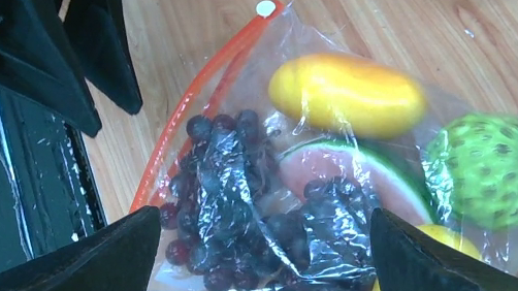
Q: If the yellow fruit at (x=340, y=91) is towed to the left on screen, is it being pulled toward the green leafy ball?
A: No
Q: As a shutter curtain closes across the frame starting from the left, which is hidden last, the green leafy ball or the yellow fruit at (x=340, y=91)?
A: The green leafy ball
